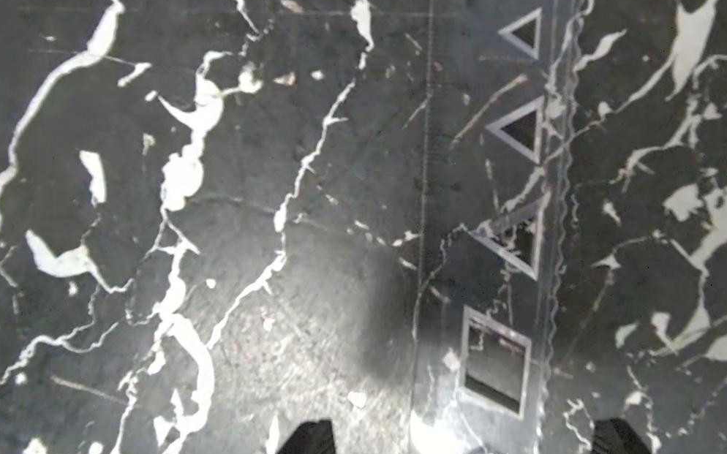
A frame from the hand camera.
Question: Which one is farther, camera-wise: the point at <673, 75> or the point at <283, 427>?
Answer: the point at <283, 427>

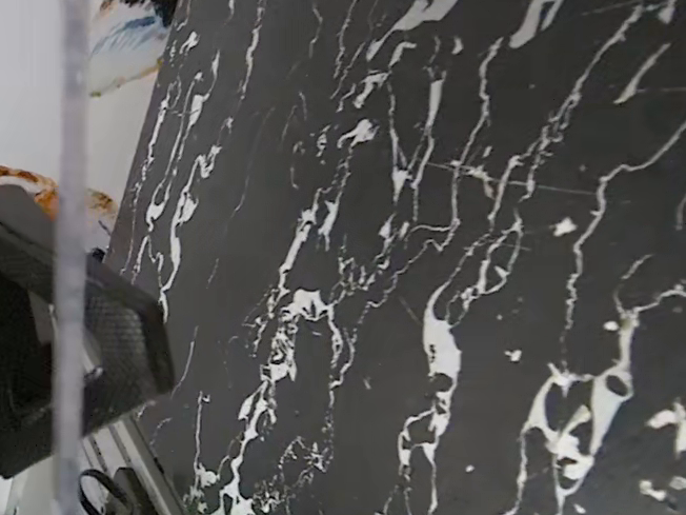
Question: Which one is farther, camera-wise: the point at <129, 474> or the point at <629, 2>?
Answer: the point at <129, 474>

